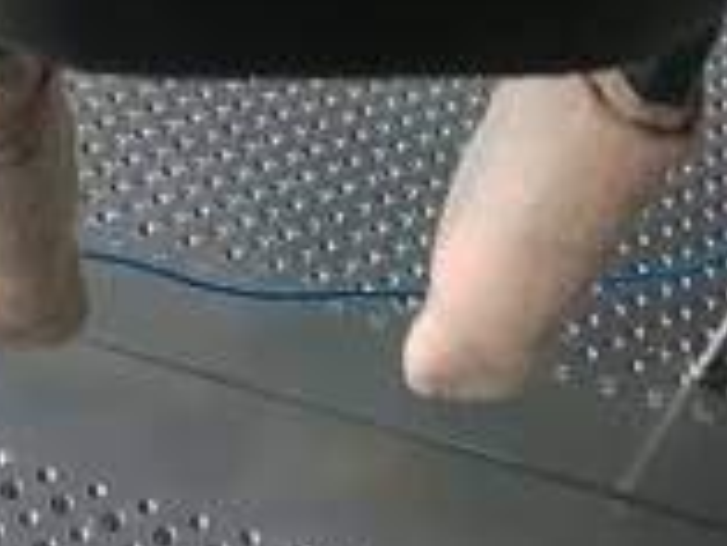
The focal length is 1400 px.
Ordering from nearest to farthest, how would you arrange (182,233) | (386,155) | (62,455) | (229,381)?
(62,455) < (229,381) < (182,233) < (386,155)

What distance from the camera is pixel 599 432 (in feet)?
1.962

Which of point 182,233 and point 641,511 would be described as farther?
point 182,233

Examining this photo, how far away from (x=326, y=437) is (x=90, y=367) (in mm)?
99

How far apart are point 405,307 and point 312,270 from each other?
0.043m

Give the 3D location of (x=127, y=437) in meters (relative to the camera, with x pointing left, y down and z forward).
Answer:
(0.091, 0.064, 0.542)

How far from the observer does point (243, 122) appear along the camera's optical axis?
2.235ft

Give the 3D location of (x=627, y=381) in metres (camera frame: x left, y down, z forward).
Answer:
(-0.111, 0.046, 0.620)

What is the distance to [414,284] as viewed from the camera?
2.076ft

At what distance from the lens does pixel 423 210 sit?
2.185ft

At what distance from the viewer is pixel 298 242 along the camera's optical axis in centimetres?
63.4

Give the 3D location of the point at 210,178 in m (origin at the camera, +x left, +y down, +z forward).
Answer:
(0.071, -0.044, 0.651)

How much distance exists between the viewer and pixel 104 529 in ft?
1.680

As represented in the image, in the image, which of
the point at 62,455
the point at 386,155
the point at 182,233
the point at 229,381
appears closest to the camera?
the point at 62,455

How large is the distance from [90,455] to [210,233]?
0.440ft

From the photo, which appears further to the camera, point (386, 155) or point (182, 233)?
point (386, 155)

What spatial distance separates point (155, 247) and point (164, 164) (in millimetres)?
54

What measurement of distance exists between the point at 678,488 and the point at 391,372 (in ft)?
0.398

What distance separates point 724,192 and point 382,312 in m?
0.207

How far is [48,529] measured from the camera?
50.6 cm

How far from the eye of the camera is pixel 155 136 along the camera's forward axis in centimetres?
66.1

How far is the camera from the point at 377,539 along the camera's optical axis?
53.8 centimetres
